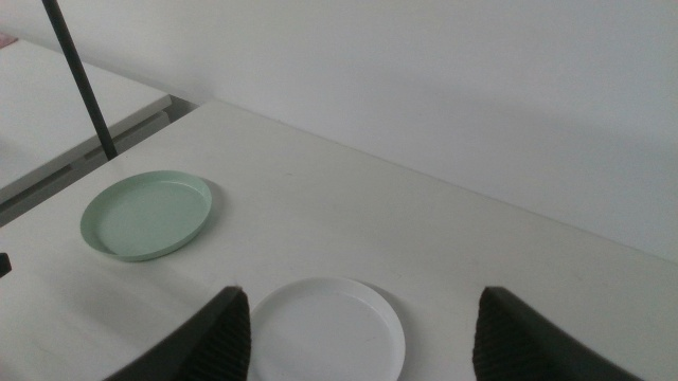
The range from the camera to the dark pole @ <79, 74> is 74.9 centimetres.
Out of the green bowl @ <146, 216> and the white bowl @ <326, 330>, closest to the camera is the white bowl.
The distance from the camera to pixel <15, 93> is 102.5 centimetres.
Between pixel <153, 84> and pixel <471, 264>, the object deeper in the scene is pixel <153, 84>.
